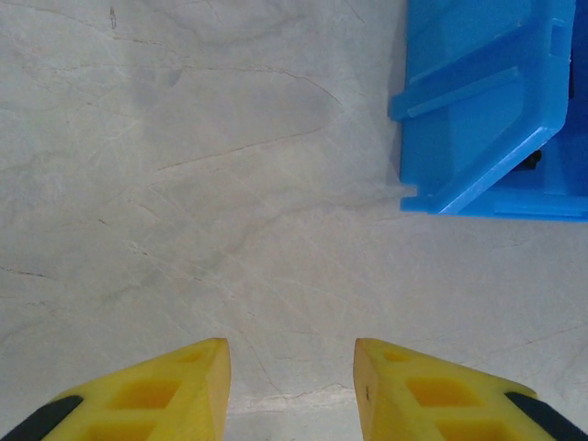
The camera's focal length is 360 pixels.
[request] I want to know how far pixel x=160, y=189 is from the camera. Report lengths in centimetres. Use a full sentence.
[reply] Looking through the camera, pixel x=160, y=189 is about 20.0 cm away.
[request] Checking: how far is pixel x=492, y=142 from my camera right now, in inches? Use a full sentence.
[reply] In this image, the depth of pixel x=492, y=142 is roughly 6.0 in.
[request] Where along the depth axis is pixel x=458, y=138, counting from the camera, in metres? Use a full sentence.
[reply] Pixel x=458, y=138 lies at roughly 0.175 m from the camera.
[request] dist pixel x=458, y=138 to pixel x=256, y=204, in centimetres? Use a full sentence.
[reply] In the real scene, pixel x=458, y=138 and pixel x=256, y=204 are separated by 11.4 cm, point to point.
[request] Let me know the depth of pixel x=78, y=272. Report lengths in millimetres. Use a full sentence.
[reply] Along the camera's viewing axis, pixel x=78, y=272 is 190 mm out.
